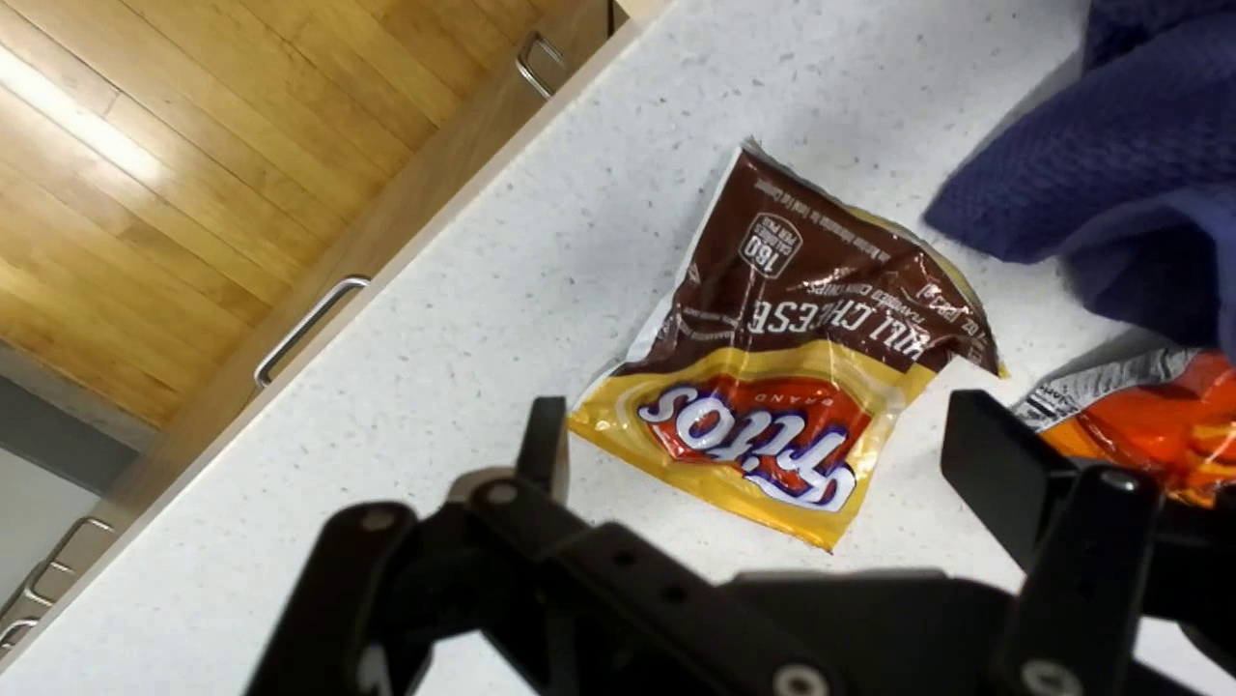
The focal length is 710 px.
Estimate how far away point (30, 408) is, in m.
1.312
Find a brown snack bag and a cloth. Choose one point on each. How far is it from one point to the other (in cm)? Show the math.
Brown snack bag: at (817, 317), depth ≈ 24.1 cm
Cloth: at (1096, 187), depth ≈ 19.8 cm
Gap across the image ≈ 7.5 cm
Depth gap = 24.1 - 19.8 = 4.3 cm
Total distance = sqrt(gap across the image^2 + depth gap^2) = sqrt(7.5^2 + 4.3^2) = 8.6 cm
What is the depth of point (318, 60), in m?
1.007
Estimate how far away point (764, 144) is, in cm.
21.2
